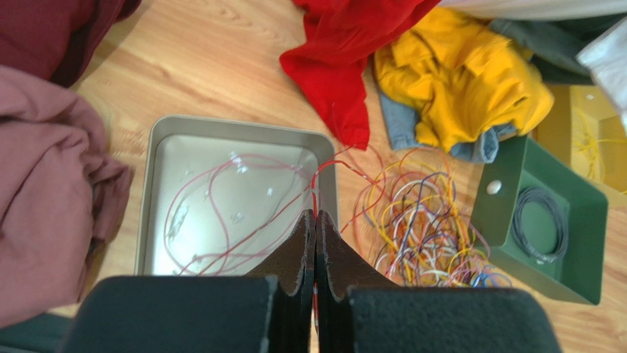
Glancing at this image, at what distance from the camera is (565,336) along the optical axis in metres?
0.48

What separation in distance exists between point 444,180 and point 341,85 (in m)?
0.21

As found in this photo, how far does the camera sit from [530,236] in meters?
0.50

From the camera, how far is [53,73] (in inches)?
11.75

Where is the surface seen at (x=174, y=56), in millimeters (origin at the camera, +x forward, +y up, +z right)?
(366, 143, -166)

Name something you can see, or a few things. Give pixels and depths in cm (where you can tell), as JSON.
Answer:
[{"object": "red wire", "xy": [314, 191]}, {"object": "grey tray", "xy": [235, 126], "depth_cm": 33.0}]

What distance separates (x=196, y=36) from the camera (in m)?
0.38

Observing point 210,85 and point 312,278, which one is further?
point 210,85

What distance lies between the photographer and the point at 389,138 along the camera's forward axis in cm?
44.8

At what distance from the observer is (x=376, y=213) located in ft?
1.36

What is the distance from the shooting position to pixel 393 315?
0.03 m

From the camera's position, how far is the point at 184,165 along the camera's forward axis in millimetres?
342

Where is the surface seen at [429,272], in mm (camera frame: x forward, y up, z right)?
(397, -116, 140)

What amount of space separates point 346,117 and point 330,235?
31.2 cm

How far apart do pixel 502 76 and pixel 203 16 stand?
0.37 m

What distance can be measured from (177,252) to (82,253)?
8.4 cm

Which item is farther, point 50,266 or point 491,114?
point 491,114

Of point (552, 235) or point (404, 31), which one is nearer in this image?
point (404, 31)
